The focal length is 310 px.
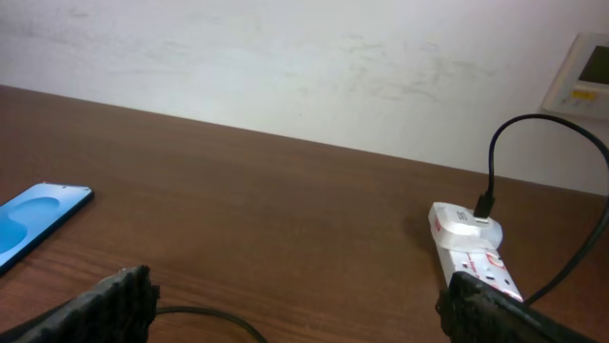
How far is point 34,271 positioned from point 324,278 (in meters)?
0.28

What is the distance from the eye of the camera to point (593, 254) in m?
0.42

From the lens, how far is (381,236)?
395mm

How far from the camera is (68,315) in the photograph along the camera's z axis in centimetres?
6.3

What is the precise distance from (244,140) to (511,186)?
51.1 cm

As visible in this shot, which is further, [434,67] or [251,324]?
[434,67]

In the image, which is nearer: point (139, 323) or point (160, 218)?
point (139, 323)

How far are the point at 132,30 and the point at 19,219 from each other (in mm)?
415

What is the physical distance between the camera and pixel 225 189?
1.466 ft

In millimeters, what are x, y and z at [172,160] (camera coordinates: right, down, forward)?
(-208, -16, 497)

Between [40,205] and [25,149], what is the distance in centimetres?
18.8

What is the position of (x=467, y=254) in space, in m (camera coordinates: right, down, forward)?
(0.185, 0.094, 0.342)

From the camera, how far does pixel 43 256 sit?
0.988 ft

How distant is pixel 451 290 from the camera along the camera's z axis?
9.3 centimetres

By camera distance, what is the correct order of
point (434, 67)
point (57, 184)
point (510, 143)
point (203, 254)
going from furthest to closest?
point (510, 143)
point (434, 67)
point (57, 184)
point (203, 254)

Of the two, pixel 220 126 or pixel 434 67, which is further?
pixel 220 126

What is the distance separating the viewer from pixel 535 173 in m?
0.59

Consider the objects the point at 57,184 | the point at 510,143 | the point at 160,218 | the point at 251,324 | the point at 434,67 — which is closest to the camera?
the point at 251,324

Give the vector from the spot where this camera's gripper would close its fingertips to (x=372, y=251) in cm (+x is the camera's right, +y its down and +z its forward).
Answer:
(8.5, 6.2, 27.6)

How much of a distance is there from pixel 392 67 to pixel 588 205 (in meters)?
0.43

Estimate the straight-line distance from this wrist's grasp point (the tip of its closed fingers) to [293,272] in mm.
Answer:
241

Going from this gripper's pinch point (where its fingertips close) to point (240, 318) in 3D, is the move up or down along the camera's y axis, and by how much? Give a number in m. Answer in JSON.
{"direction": "down", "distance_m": 0.096}

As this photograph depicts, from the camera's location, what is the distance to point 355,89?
1.870ft

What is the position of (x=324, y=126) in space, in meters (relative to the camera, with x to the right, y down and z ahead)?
(0.044, -0.088, 0.615)

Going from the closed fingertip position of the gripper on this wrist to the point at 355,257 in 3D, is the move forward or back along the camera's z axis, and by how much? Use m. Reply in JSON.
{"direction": "forward", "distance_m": 0.260}

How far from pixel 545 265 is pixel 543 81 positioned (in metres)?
0.31

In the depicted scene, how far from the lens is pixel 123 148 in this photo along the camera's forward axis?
0.51 metres
